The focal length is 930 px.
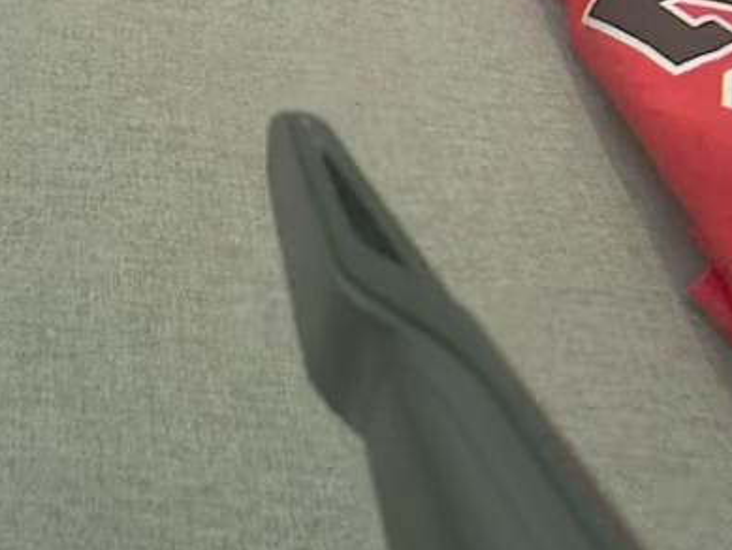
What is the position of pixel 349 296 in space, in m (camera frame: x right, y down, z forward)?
(-0.002, 0.002, 0.091)

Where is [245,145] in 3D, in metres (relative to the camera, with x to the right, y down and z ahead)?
(-0.029, -0.033, 0.244)

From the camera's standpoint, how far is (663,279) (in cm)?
27.1

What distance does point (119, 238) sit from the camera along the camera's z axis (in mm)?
211

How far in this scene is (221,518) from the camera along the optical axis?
0.618 ft

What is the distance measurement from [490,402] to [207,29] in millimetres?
208

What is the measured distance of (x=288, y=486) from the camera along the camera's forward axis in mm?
198

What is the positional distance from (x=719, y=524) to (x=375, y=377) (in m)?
0.17

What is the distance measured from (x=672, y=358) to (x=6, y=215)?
16.0 centimetres

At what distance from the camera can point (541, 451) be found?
0.08m

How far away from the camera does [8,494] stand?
172mm

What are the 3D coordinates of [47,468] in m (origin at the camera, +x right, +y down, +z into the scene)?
(-0.059, 0.038, 0.177)

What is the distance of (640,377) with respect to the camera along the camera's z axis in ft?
0.82

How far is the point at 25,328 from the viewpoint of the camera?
189 millimetres

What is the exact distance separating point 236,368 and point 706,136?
13.8cm

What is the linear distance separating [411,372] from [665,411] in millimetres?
172

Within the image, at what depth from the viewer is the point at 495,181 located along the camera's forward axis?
0.27m

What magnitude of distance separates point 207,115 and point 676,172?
0.12 metres
